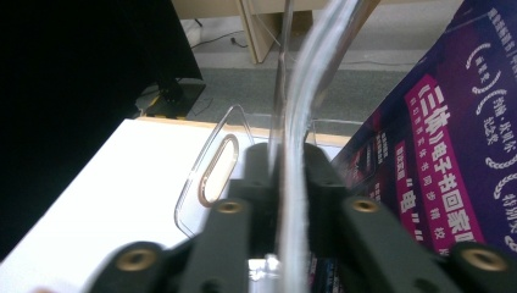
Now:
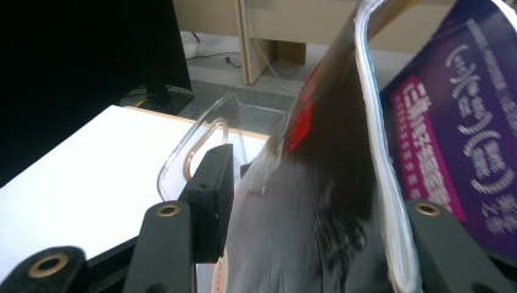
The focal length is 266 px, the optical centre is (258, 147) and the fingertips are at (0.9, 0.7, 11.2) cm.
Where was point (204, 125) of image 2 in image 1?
[213, 145]
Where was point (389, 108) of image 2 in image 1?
[405, 111]
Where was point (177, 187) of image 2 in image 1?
[195, 213]
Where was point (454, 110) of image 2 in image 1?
[478, 132]
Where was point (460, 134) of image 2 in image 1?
[488, 169]
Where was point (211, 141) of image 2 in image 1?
[222, 160]
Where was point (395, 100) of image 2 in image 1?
[410, 103]
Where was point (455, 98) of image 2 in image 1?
[478, 115]
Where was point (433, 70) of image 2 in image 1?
[451, 71]
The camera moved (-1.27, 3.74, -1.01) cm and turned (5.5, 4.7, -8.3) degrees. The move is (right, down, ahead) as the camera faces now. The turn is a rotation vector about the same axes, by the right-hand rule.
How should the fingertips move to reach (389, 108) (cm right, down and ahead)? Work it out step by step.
In image 1: (405, 111)
Lens distortion: small
Without the rotation = (405, 111) rotated by (-5.5, -4.7, 8.3) degrees = (379, 157)
Shift in y = 157 − 108 = 49 px
Pixels from centre = 157 − 147 = 10 px
Depth = (focal length × move down − pixels from centre × move ahead) ÷ shift = (266 × 3.74 − 10 × (-1.01)) ÷ 49 = (994.84 − (-10.1)) ÷ 49 = 1004.94 ÷ 49 = 20.5 cm
Right of the camera = (x − centre x) × depth ÷ focal length = (389 − 258) × 20.5 ÷ 266 = 10.1 cm
Down from the camera = (y − centre y) × depth ÷ focal length = (108 − 147) × 20.5 ÷ 266 = -3.0 cm
From the fingertips = (right, down, depth) − fingertips = (10.1, -3.0, 20.5) − (0.9, 0.7, 11.2) = (9.2, -3.7, 9.3) cm
If I closed now, would that point be between the fingertips? no
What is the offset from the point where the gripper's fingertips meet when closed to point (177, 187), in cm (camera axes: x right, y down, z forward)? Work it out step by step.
In image 1: (195, 213)
Lens distortion: small
Without the rotation = (195, 213) rotated by (-5.5, -4.7, 8.3) degrees = (158, 231)
Shift in y = 231 − 187 = 44 px
Pixels from centre = 231 − 147 = 84 px
Depth = (focal length × move down − pixels from centre × move ahead) ÷ shift = (266 × 3.74 − 84 × (-1.01)) ÷ 44 = (994.84 − (-84.84)) ÷ 44 = 1079.68 ÷ 44 = 24.5 cm
Right of the camera = (x − centre x) × depth ÷ focal length = (177 − 258) × 24.5 ÷ 266 = -7.5 cm
Down from the camera = (y − centre y) × depth ÷ focal length = (187 − 147) × 24.5 ÷ 266 = 3.7 cm
From the fingertips = (right, down, depth) − fingertips = (-7.5, 3.7, 24.5) − (0.9, 0.7, 11.2) = (-8.4, 3.0, 13.3) cm
If I closed now, would that point be between the fingertips? no
